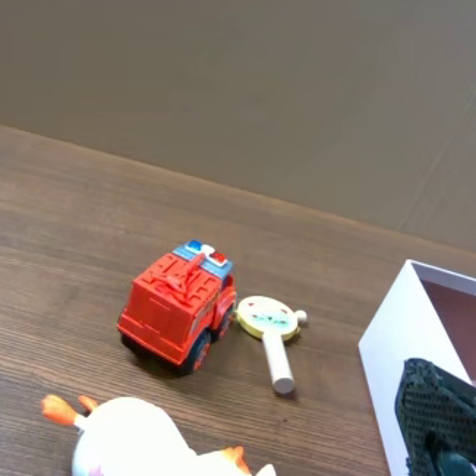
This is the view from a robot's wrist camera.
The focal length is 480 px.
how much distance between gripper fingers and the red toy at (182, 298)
8.0 in
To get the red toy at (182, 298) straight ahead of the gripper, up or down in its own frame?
down
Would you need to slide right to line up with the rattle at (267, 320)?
yes
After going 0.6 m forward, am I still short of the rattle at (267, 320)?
no
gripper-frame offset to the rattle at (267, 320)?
right 3.0 in / down 7.0 in / forward 9.4 in
